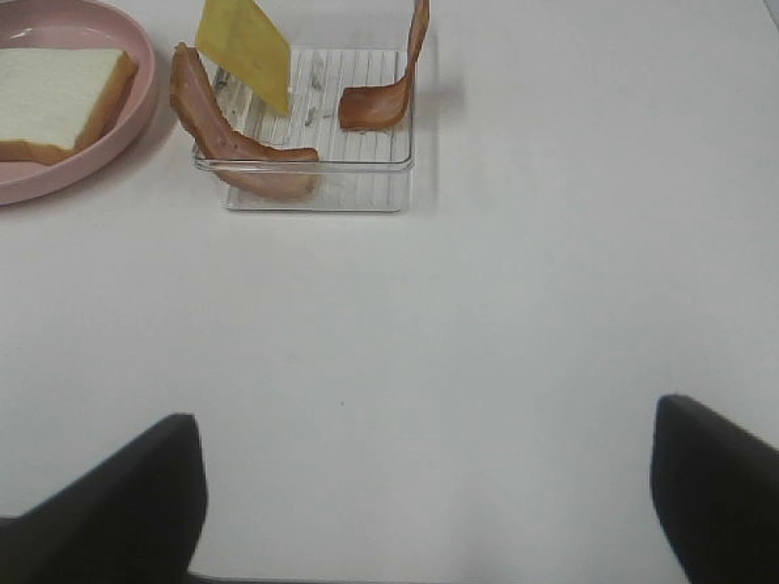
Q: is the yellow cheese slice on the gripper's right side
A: No
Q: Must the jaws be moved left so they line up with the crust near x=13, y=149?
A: Yes
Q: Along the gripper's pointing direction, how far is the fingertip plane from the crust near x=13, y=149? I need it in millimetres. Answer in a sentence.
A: Counting only the direction the gripper points, the crust near x=13, y=149 is ahead of the jaw tips by 343 millimeters.
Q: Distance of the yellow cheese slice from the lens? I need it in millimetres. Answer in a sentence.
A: The camera is separated from the yellow cheese slice by 452 millimeters.
